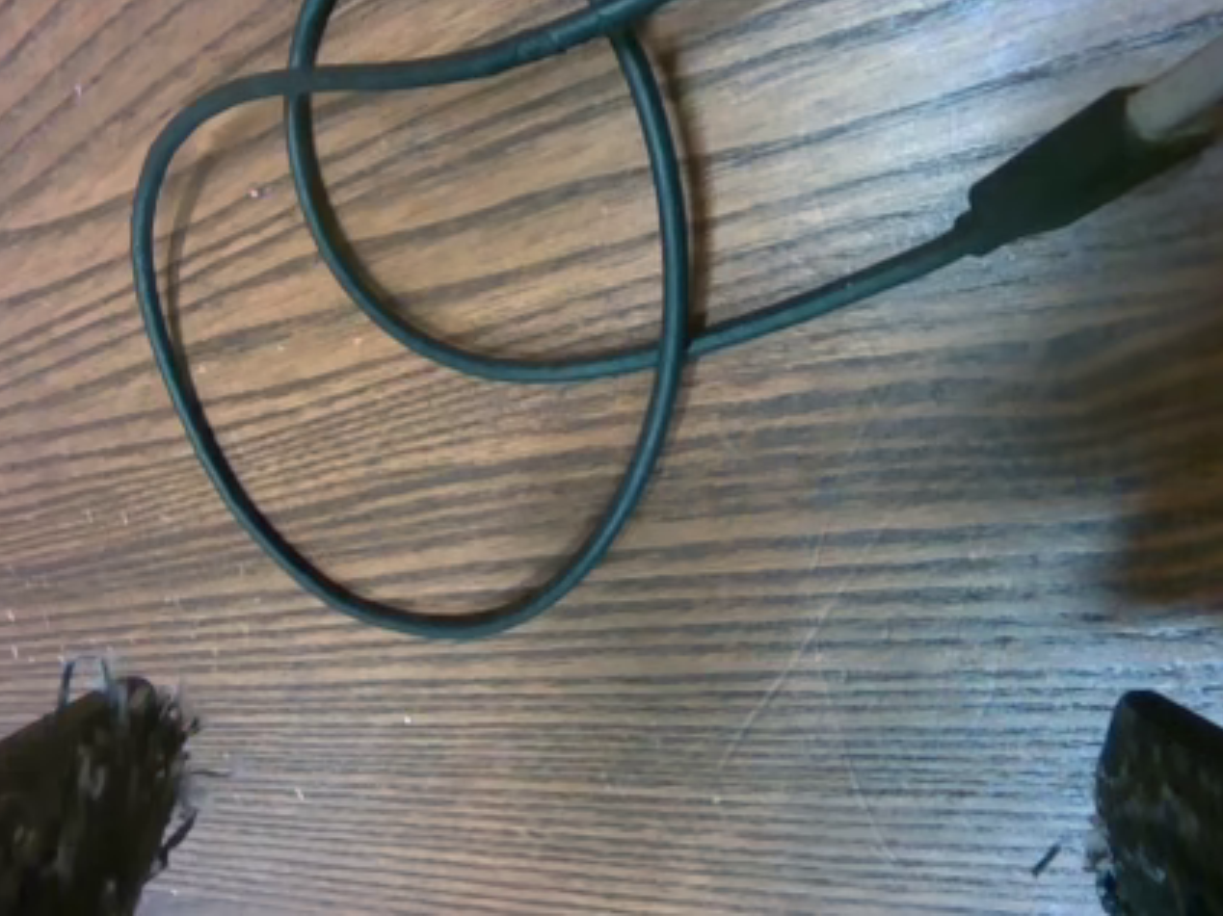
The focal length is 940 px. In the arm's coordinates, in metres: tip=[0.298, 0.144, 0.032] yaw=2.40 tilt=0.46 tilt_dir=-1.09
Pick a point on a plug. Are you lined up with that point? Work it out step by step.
Plug: at (1152, 125)
Where the gripper would land: (780, 565)
Offset right in the picture ≈ 0.039 m
Offset up in the picture ≈ 0.060 m
Picture right, in the arm's axes = (cos(yaw), sin(yaw)) = (cos(2.40), sin(2.40)) = (-0.737, 0.675)
Picture up, in the arm's axes = (-sin(yaw), cos(yaw)) = (-0.675, -0.737)
Move = offset right × picture right + offset up × picture up = 0.039 × (-0.737, 0.675) + 0.060 × (-0.675, -0.737) = (-0.069, -0.018) m
Target = tip + move = (0.298, 0.144) + (-0.069, -0.018) = (0.229, 0.126) m
Distance to move = √((-0.069)² + (-0.018)²) = 0.071 m
Lined up (within 0.02 m)? 0.071 ≥ 0.02, so no
